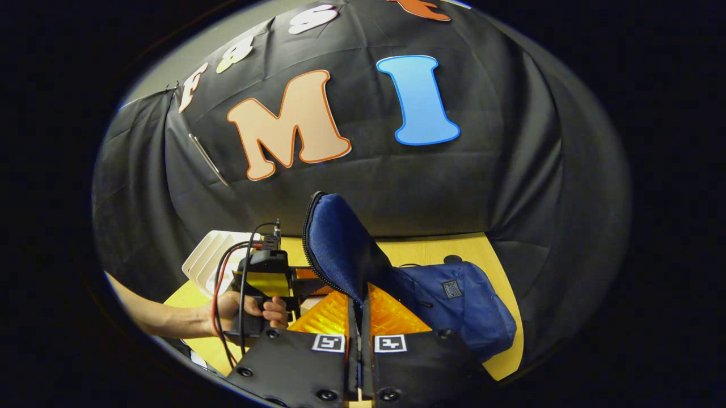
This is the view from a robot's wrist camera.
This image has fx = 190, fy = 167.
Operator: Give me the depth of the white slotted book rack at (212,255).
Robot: 38.9 cm
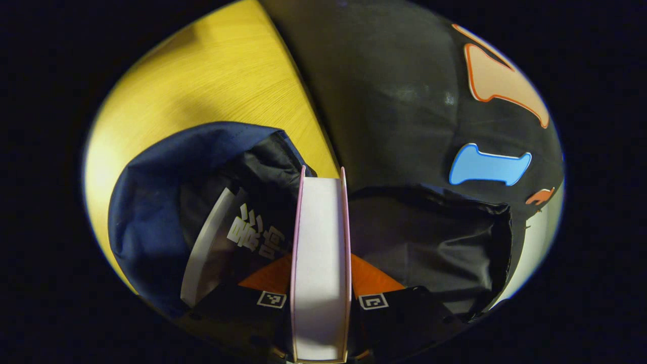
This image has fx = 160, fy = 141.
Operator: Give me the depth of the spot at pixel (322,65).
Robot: 21.9 cm
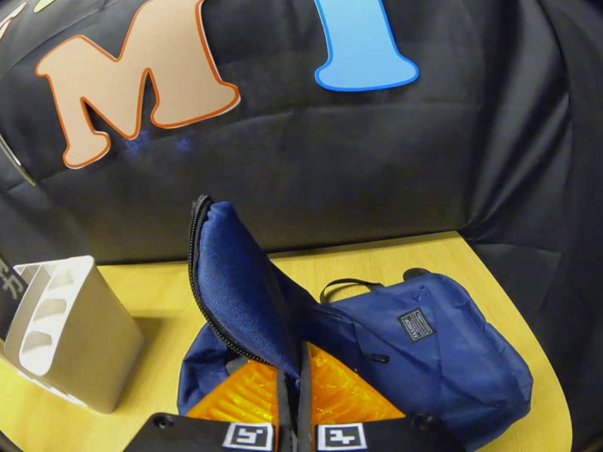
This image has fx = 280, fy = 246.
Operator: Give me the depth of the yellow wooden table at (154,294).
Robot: 50.2 cm
